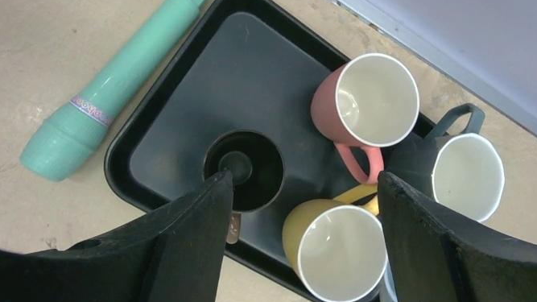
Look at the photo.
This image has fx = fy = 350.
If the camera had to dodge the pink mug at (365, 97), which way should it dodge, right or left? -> left
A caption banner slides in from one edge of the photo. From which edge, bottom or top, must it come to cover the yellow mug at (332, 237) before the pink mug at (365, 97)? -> bottom
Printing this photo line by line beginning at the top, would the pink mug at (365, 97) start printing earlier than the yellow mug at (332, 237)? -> yes
